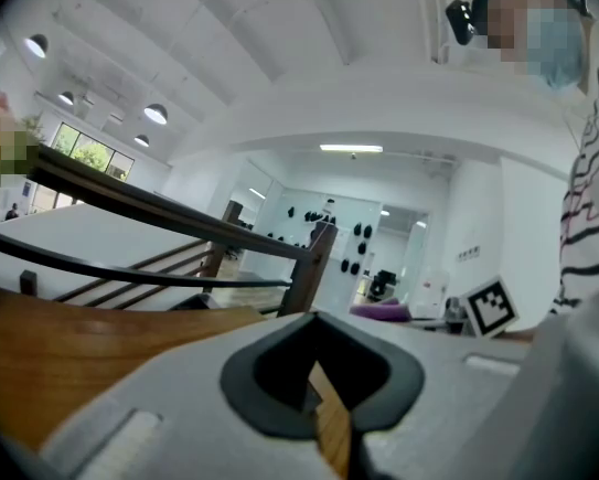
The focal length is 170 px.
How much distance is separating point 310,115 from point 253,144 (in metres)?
1.11

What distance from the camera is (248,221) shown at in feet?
14.63

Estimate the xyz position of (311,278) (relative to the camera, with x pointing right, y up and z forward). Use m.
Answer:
(0.102, -0.331, 1.399)

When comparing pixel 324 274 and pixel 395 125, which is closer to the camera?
pixel 395 125

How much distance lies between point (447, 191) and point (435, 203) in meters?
0.43

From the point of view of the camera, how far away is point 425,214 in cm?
304.0

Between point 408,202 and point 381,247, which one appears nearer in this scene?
point 408,202

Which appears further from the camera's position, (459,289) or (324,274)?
(324,274)

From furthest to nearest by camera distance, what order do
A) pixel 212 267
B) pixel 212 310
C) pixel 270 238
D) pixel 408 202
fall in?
pixel 408 202 > pixel 212 267 > pixel 270 238 > pixel 212 310

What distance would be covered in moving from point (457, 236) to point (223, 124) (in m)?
5.04

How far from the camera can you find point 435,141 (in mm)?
1167

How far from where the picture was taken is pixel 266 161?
155.20 inches

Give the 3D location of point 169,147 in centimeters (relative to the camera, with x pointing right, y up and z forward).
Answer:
(-408.1, 280.3, 404.4)

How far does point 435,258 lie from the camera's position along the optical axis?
8.715 feet

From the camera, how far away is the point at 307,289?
1391mm

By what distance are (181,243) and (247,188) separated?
8.627 feet

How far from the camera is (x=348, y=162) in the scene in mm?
3793

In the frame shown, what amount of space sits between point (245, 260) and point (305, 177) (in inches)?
107.44

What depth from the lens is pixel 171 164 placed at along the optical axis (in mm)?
4302

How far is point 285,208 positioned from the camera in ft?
15.02

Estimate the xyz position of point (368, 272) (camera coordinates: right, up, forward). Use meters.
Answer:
(1.836, -0.866, 4.168)

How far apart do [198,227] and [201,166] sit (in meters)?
3.92

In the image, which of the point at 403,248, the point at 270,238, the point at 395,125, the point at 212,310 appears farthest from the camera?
the point at 403,248
